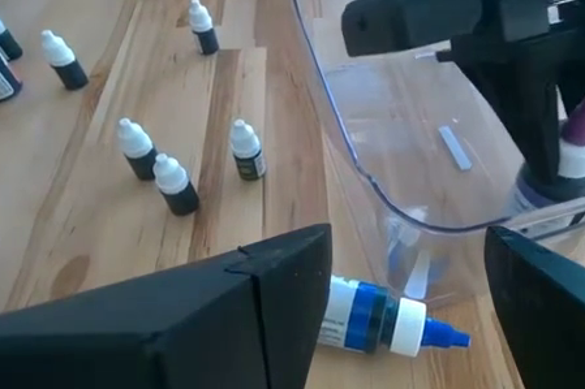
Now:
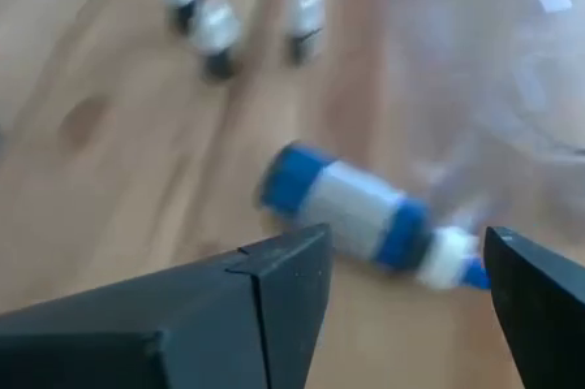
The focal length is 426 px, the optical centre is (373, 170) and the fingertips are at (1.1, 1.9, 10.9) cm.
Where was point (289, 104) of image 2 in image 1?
[252, 217]
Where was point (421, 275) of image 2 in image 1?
[392, 343]
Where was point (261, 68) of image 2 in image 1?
[220, 193]
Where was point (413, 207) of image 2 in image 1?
[370, 291]
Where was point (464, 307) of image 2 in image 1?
[434, 365]
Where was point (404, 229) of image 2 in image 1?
[368, 311]
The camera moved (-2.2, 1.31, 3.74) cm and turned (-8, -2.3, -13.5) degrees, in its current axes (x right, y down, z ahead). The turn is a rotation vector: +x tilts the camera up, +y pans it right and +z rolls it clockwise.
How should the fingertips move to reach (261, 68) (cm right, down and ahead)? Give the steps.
Match in image 1: (220, 193)
Lens distortion: small
Corrected for the turn = (220, 193) rotated by (8, 2.3, 13.5) degrees = (244, 100)
Parallax in y = 100 − 68 = 32 px
Pixels from centre = 100 − 170 = -70 px
Depth = (focal length × move down − pixels from centre × move ahead) ÷ parallax = (426 × 1.31 − (-70) × 3.74) ÷ 32 = (558.06 − (-261.8)) ÷ 32 = 819.86 ÷ 32 = 25.6 cm
Right of the camera = (x − centre x) × depth ÷ focal length = (261 − 373) × 25.6 ÷ 426 = -6.7 cm
Down from the camera = (y − centre y) × depth ÷ focal length = (68 − 170) × 25.6 ÷ 426 = -6.1 cm
From the fingertips = (right, down, depth) − fingertips = (-6.7, -6.1, 25.6) − (1.1, 1.9, 10.9) = (-7.8, -8.0, 14.7) cm
Would the fingertips close on that exact spot? no
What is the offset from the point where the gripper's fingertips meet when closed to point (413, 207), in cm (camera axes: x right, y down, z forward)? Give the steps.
Match in image 1: (370, 291)
Lens distortion: small
Corrected for the turn = (370, 291) rotated by (8, 2.3, 13.5) degrees = (366, 227)
Parallax in x = 366 − 413 = -47 px
Pixels from centre = 366 − 373 = -7 px
Depth = (focal length × move right − pixels from centre × move ahead) ÷ parallax = (426 × (-2.2) − (-7) × 3.74) ÷ (-47) = (-937.2 − (-26.18)) ÷ (-47) = -911.02 ÷ (-47) = 19.4 cm
Right of the camera = (x − centre x) × depth ÷ focal length = (413 − 373) × 19.4 ÷ 426 = 1.8 cm
Down from the camera = (y − centre y) × depth ÷ focal length = (207 − 170) × 19.4 ÷ 426 = 1.7 cm
From the fingertips = (right, down, depth) − fingertips = (1.8, 1.7, 19.4) − (1.1, 1.9, 10.9) = (0.7, -0.2, 8.5) cm
Would the fingertips close on that exact spot? no
